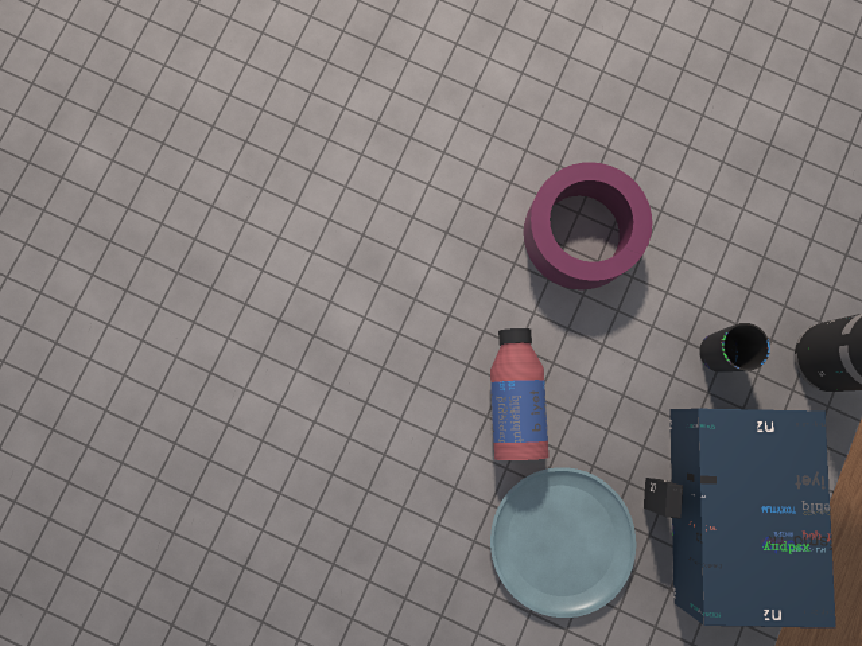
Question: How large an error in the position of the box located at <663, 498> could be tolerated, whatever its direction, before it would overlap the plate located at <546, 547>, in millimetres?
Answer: 16 mm

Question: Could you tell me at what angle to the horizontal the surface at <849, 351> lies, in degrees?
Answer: 90 degrees

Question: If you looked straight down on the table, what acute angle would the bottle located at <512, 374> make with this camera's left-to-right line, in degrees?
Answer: 88 degrees

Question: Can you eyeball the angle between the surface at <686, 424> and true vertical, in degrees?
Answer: 0 degrees

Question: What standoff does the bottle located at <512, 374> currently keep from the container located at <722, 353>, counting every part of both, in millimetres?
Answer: 153 mm

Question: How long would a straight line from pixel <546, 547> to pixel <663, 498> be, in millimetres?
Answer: 116 mm

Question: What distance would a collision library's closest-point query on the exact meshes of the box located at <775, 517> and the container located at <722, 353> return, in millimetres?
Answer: 34 mm

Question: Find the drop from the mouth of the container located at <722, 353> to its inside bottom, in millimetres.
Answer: 55 mm

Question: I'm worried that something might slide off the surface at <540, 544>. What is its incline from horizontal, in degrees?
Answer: 0 degrees

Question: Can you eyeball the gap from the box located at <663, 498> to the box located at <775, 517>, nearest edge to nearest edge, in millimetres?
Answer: 11 mm

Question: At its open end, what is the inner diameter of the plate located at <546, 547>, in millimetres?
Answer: 126 mm

